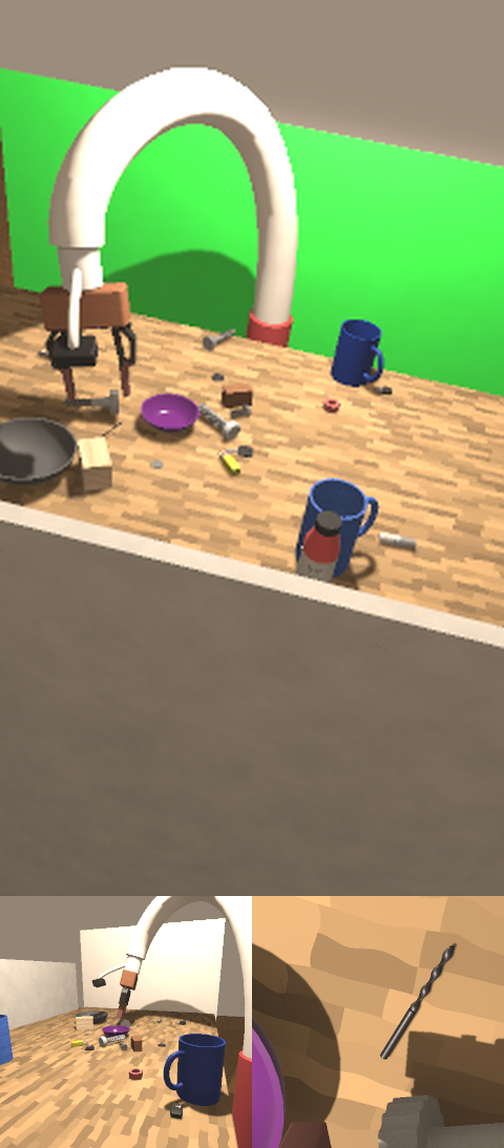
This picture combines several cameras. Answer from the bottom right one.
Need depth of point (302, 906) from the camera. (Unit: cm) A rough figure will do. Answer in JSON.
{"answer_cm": 17}

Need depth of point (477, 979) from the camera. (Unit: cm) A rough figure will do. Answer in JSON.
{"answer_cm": 16}

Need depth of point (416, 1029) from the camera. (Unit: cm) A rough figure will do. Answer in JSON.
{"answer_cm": 17}

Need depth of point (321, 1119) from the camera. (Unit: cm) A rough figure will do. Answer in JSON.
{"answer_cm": 20}

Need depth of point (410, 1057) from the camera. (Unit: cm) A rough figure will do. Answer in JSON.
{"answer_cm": 18}

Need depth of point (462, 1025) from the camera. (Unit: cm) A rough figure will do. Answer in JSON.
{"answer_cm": 17}

